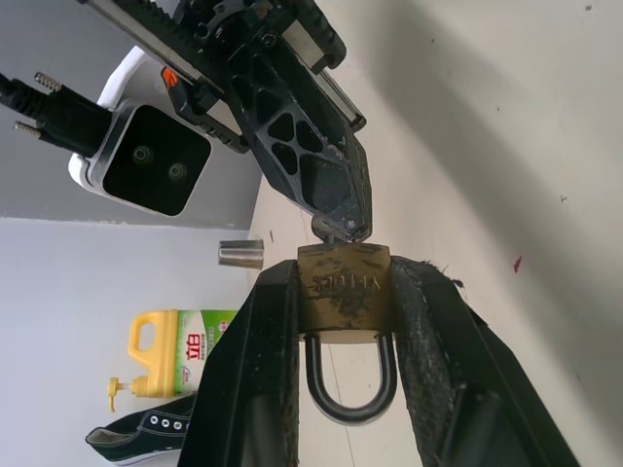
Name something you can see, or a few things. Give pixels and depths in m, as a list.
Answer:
- small brass padlock [343,284]: 0.092 m

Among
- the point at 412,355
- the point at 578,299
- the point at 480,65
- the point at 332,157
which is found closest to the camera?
the point at 412,355

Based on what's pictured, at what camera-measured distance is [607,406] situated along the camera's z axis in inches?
4.54

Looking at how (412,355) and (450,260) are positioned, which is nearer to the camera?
(412,355)

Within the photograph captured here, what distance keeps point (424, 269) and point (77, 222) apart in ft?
2.926

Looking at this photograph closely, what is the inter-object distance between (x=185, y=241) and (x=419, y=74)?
0.714m

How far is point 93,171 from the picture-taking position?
0.144 m

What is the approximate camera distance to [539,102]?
0.143 m

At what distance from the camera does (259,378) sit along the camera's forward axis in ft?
0.198

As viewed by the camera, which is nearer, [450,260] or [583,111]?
[583,111]

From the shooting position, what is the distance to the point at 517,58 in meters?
0.155

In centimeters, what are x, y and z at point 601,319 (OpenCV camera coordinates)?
(9.1, 2.6, 11.9)

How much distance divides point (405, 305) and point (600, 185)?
0.086 metres

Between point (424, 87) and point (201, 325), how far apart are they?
21.22 inches

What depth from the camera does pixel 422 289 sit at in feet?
0.247

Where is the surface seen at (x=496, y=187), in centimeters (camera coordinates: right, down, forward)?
(8.0, -2.2, 16.3)

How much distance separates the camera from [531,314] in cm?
14.3

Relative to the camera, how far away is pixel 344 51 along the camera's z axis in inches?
5.59
